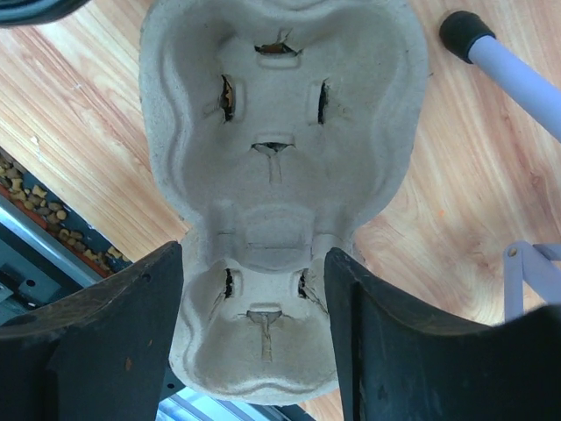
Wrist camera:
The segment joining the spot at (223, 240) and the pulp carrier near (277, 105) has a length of 6.9 centimeters.
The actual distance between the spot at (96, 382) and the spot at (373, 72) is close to 14.1 centimeters.
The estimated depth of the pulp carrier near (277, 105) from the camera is 18.0 centimeters.
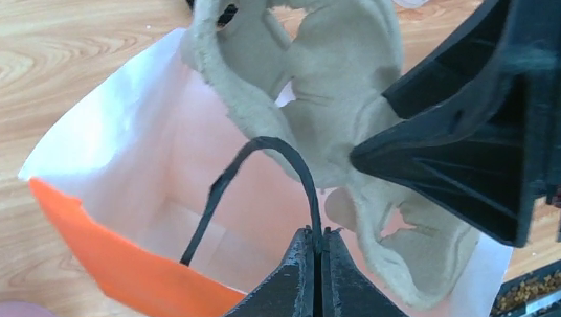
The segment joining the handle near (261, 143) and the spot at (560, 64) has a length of 10.0 centimeters.
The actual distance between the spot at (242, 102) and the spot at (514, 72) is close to 8.9 centimeters.
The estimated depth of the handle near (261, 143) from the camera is 16.4 centimeters.
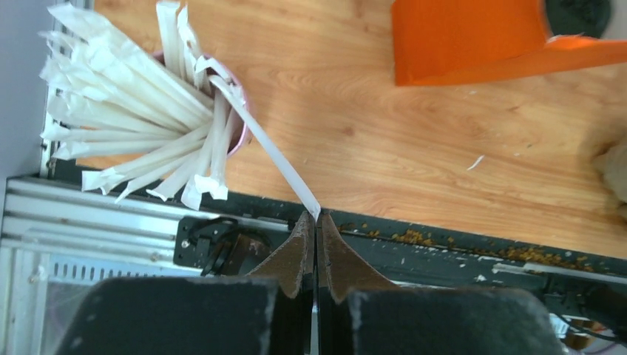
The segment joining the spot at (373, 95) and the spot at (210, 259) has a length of 30.4 centimeters.
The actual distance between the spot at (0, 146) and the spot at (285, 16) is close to 38.4 centimeters.
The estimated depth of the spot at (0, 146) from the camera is 38.1 centimeters.
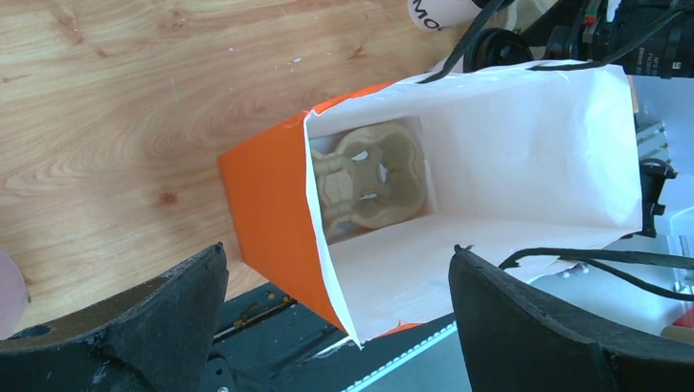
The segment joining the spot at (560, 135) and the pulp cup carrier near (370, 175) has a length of 19.4 centimeters.
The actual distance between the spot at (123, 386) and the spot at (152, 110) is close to 36.0 centimeters.
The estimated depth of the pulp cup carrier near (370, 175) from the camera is 44.5 centimeters.
